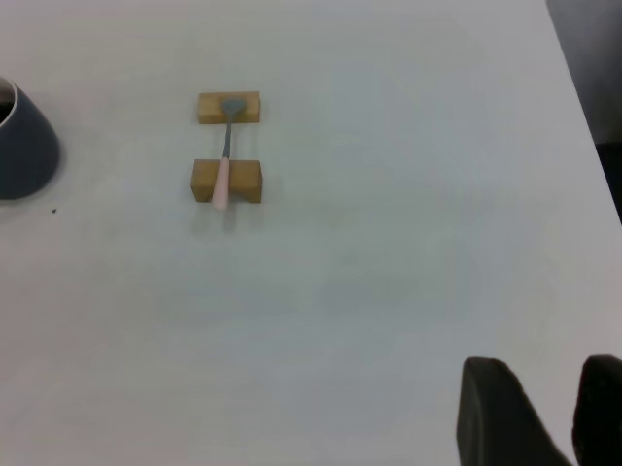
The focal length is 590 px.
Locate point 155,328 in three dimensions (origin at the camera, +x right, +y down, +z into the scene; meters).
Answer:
(-0.124, 0.075, 0.486)

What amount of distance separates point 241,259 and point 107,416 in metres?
0.16

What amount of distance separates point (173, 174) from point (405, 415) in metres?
0.30

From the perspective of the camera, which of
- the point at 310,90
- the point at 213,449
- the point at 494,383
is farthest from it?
the point at 310,90

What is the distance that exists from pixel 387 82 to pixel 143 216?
0.28 meters

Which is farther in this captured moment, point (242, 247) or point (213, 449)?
point (242, 247)

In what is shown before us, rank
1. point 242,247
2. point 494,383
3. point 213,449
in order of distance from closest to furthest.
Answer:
1. point 494,383
2. point 213,449
3. point 242,247

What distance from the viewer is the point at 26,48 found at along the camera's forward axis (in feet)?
2.12

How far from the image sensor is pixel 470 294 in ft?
1.62

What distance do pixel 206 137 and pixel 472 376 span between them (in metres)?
0.50

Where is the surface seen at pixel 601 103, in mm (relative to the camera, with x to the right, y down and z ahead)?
(484, -222, 981)

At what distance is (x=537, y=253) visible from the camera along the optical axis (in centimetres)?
51.2

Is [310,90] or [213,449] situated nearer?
[213,449]

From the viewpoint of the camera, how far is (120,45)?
646mm

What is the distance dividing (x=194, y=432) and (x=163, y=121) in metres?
0.31

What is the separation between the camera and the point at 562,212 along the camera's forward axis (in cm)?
53.2

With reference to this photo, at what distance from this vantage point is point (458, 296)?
0.49 m

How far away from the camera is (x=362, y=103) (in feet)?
1.97

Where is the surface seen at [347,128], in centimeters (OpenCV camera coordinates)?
(4.1, -10.8, 58.4)

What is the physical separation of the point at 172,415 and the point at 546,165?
0.40 metres

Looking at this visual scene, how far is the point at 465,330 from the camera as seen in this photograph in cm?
48.0

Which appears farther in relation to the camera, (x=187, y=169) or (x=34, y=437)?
(x=187, y=169)

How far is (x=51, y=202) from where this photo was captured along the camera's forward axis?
0.55m
